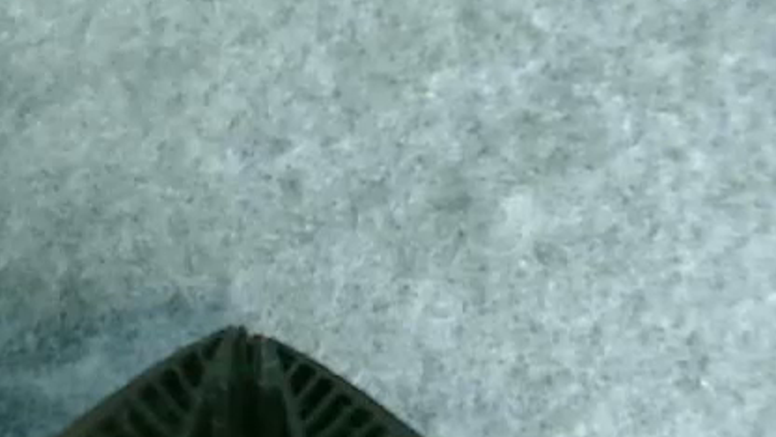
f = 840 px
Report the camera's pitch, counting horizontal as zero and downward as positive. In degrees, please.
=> 83
